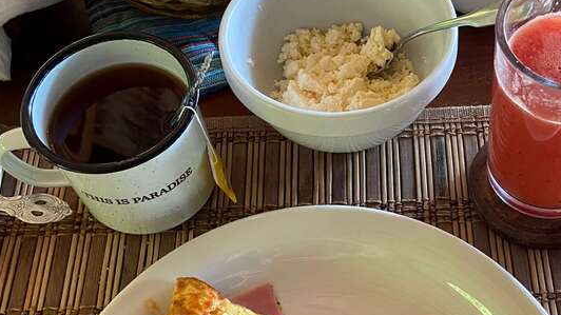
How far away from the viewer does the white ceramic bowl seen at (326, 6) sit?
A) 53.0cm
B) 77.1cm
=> A
